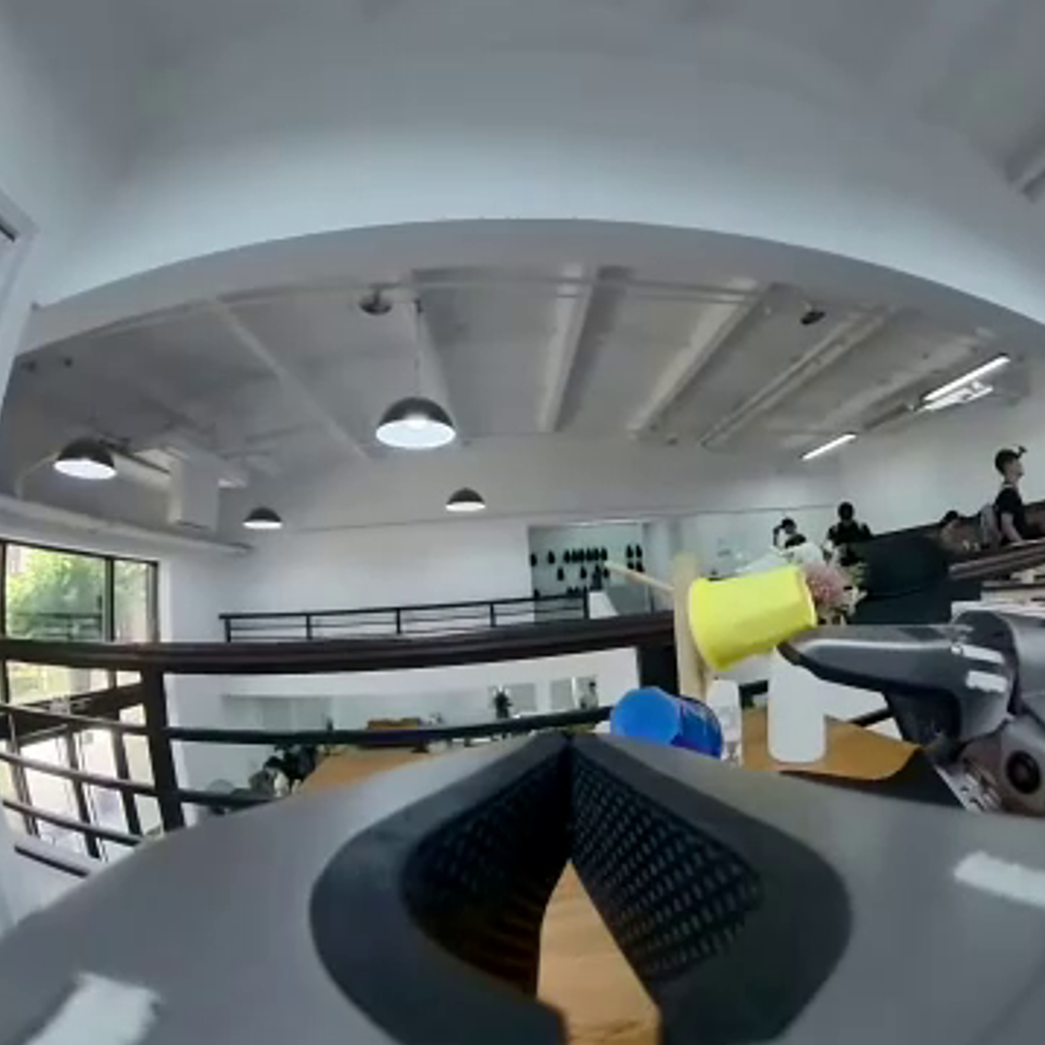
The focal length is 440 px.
| the yellow cup at pixel (742, 617) width (real) (m) | 0.056 |
| the yellow cup at pixel (742, 617) measured length (m) | 0.082 |
| the yellow cup at pixel (742, 617) observed depth (m) | 0.288 |
